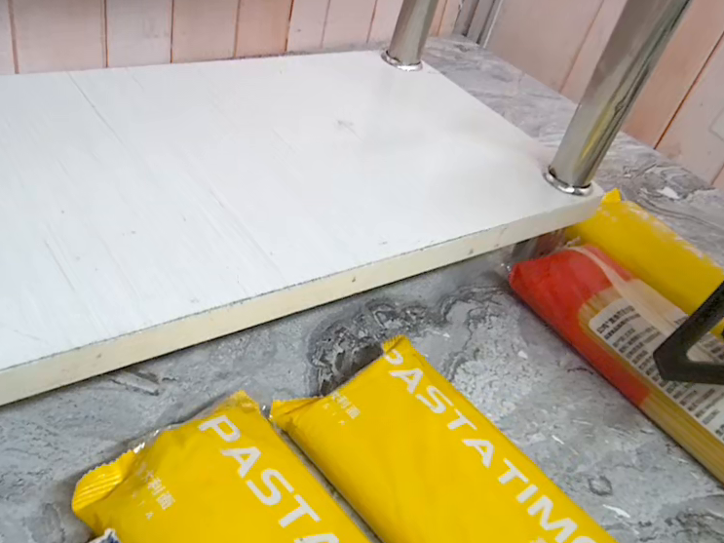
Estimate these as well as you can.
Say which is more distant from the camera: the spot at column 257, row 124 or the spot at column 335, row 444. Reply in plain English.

The spot at column 257, row 124 is deeper.

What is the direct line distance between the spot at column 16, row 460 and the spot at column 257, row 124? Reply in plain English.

approx 0.213 m

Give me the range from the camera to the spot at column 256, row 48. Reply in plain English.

The camera is 0.676 m from the spot at column 256, row 48.

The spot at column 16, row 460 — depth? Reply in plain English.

0.249 m.

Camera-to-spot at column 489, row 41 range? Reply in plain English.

0.882 m from the camera.

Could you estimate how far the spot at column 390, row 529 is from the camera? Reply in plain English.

I'd estimate 0.260 m.

